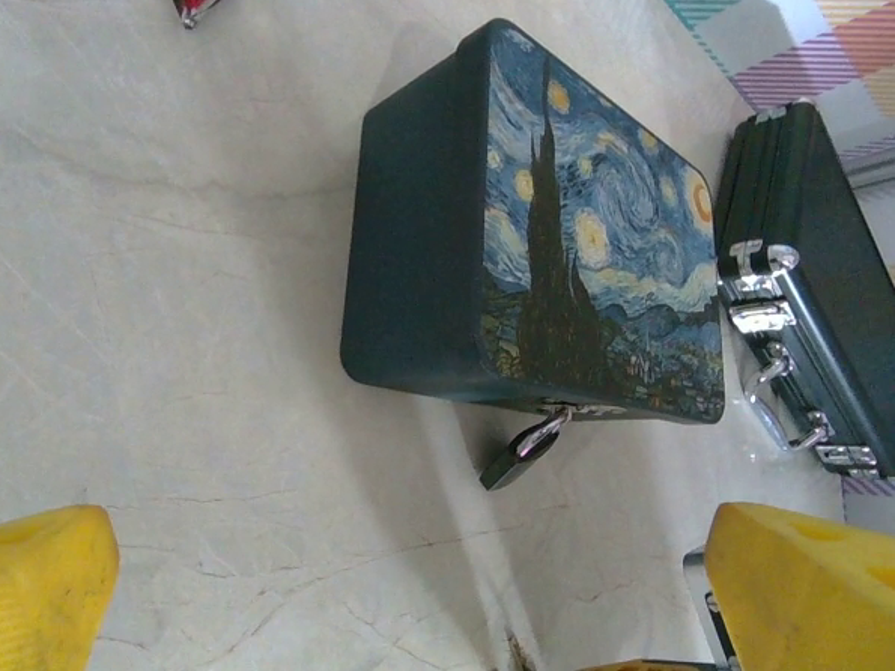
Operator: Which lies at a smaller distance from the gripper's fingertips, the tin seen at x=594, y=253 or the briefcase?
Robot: the tin
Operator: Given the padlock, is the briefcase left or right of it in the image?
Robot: right
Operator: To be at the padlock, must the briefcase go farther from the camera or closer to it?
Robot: closer
